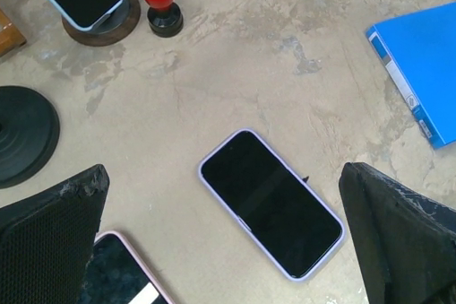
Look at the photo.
Input: Along whichever side is longest, how long is the flat phone? Reply in plain English.
Output: 15.4 centimetres, roughly.
Input: To pick up the flat phone, how wide is it across? Reply in plain English.
Output: Maybe 7.6 centimetres.
